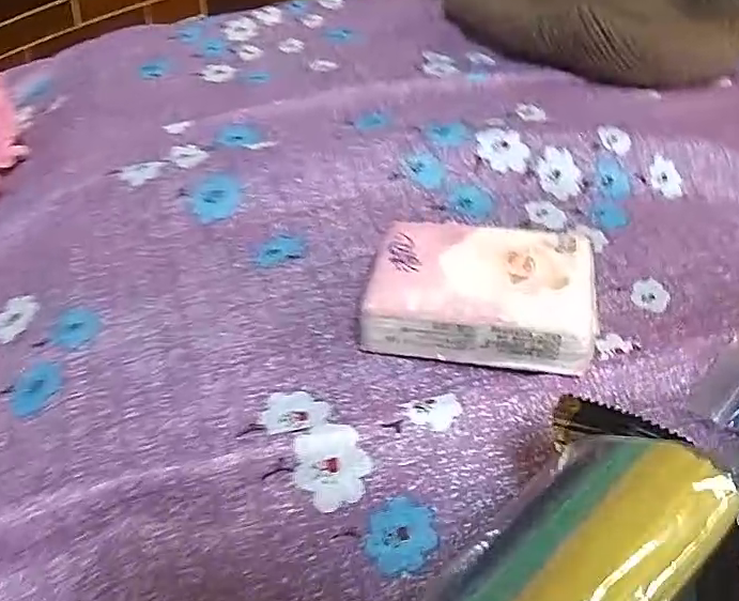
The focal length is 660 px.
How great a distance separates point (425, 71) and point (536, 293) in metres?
0.253

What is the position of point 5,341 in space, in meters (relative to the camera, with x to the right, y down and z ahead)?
(-0.148, 0.009, 0.243)

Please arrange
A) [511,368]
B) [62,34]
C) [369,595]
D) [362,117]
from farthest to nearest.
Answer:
1. [62,34]
2. [362,117]
3. [511,368]
4. [369,595]

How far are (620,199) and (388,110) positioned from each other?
0.444 feet

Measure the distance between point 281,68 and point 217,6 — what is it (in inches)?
27.22

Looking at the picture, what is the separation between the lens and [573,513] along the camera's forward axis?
0.117m

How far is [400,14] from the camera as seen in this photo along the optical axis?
19.59 inches

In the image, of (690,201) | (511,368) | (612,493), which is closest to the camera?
(612,493)

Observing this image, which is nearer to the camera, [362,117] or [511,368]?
[511,368]

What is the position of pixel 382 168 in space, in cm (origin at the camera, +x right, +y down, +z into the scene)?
(0.5, -6.2, 30.9)

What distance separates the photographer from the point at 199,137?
34.7 centimetres

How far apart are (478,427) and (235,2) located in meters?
0.998

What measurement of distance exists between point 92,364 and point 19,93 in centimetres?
31.6

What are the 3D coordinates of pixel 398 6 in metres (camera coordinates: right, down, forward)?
(0.015, -0.241, 0.508)

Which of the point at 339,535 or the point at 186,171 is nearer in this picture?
the point at 339,535

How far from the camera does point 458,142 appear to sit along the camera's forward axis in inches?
12.33

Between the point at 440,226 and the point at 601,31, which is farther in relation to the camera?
the point at 601,31

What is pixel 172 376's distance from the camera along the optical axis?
22.1cm

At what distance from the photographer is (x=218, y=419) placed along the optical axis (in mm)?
205

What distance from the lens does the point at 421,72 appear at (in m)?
0.414

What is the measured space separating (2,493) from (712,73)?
18.60 inches

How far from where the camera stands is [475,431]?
0.196m

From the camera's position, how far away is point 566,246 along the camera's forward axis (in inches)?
9.03
